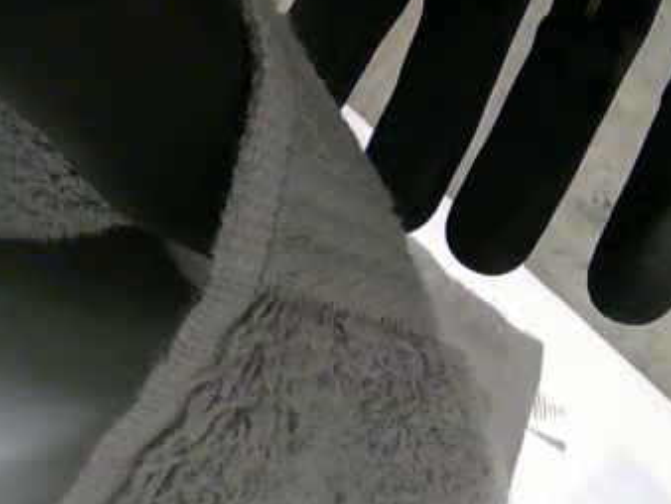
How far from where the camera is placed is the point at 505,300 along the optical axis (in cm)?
53.7

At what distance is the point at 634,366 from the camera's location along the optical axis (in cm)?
58.5

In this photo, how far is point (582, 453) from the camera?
1.348 ft

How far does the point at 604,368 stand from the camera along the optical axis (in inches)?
21.37

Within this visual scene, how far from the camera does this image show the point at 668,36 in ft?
1.80

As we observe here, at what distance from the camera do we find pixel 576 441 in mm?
418

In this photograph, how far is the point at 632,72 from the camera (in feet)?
1.85

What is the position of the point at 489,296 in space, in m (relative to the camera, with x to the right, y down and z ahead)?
(0.105, 0.031, 0.526)

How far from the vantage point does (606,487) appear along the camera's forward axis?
0.39 metres

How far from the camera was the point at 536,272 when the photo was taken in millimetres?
613
